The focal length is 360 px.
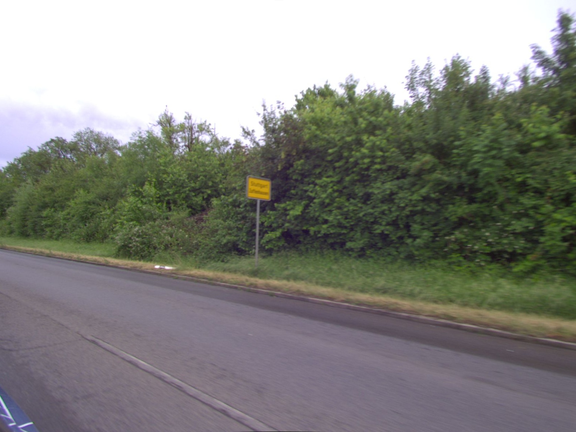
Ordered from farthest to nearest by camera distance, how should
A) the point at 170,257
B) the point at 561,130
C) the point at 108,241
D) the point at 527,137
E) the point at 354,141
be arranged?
1. the point at 108,241
2. the point at 170,257
3. the point at 354,141
4. the point at 527,137
5. the point at 561,130

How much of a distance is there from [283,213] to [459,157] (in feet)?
19.1

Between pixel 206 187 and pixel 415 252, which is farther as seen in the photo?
pixel 206 187

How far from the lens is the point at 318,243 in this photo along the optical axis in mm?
12764

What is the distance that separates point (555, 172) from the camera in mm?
8469

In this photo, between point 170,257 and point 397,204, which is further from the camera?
point 170,257

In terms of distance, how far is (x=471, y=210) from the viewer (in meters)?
9.71

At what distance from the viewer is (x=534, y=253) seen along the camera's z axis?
9.02 m

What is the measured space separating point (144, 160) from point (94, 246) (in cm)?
581

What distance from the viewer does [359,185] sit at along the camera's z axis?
1206 cm

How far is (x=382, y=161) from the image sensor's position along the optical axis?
10980 mm

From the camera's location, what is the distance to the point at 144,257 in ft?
53.7

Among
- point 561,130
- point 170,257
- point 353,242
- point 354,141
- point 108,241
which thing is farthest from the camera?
point 108,241

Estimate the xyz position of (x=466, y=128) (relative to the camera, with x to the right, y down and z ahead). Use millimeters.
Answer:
(4766, -2260, 9663)

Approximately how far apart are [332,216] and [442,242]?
3.31m

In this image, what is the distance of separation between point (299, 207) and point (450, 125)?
528cm

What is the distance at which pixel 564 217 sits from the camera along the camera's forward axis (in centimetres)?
816

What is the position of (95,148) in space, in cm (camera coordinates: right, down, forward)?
(-2606, -892, 4820)

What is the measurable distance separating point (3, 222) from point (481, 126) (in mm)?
51128

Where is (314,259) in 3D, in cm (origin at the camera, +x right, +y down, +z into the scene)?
(87, 139, 1185)

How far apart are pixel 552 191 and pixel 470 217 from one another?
1997 mm

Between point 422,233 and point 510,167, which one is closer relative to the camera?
point 510,167

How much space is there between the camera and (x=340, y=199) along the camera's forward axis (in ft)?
40.1
